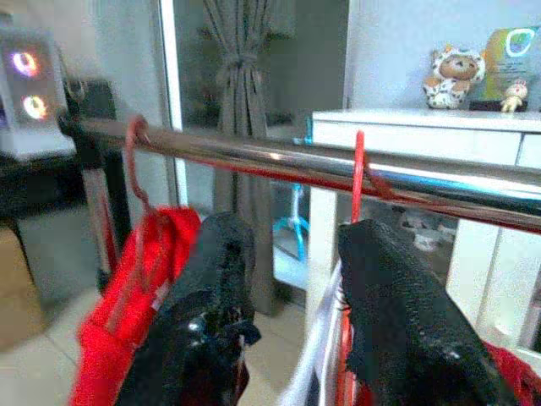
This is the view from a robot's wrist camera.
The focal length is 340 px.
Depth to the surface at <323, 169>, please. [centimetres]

Maybe 19.9 centimetres.

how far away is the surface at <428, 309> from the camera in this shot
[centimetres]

It's 6.2 centimetres away.

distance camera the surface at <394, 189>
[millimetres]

I'd estimate 180 millimetres.

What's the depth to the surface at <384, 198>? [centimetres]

Estimated at 18.8 centimetres.

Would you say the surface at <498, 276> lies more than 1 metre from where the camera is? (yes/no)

No.

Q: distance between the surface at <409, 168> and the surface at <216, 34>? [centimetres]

Around 119.2 centimetres, point to point.

